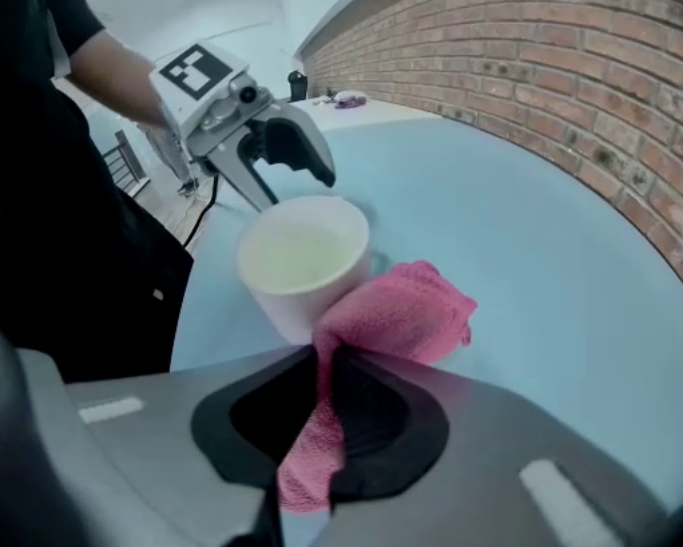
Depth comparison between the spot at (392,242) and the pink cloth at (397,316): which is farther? The spot at (392,242)
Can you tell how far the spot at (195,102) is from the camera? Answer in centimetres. 10.6 centimetres
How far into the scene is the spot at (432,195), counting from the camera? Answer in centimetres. 28.2 centimetres
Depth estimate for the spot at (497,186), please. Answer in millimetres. 285 millimetres
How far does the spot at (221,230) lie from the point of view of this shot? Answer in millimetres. 279 millimetres
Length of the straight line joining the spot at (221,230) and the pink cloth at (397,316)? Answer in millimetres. 291 millimetres
